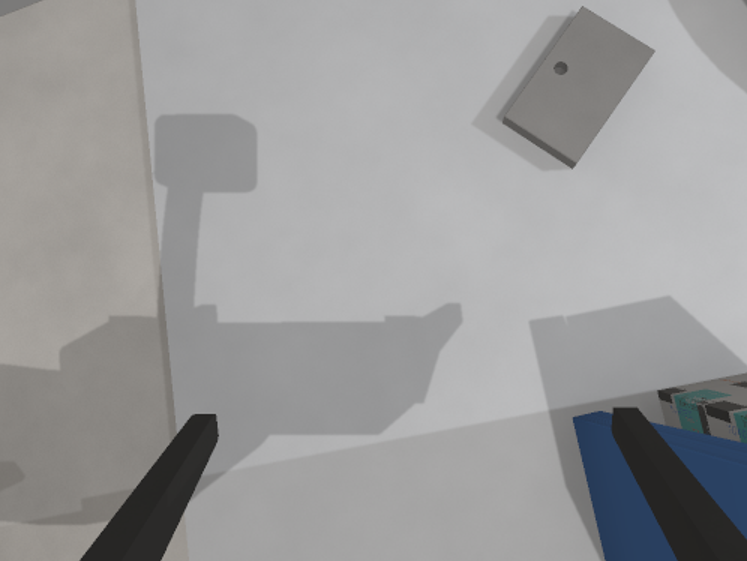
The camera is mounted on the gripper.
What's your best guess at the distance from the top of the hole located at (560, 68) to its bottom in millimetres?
About 7 mm
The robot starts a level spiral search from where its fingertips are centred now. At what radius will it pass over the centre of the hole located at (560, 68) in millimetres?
About 168 mm
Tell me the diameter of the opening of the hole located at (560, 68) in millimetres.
About 7 mm
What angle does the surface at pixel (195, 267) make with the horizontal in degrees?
About 0°
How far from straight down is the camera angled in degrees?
About 8°
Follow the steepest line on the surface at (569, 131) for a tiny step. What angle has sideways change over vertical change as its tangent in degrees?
About 90°
